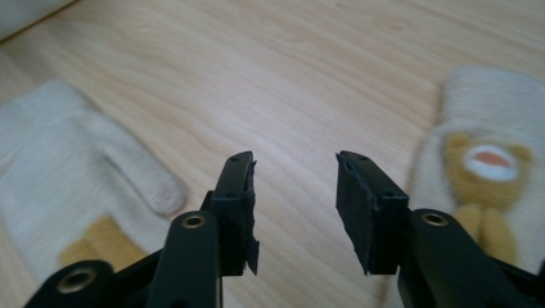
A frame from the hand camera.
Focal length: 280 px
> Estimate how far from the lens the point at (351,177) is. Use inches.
Roughly 3.4 inches from the viewpoint.
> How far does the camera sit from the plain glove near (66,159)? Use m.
Maybe 0.173 meters.
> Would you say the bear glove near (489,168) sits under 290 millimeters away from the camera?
yes
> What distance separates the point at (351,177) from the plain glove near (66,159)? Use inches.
Straight line: 6.9 inches.
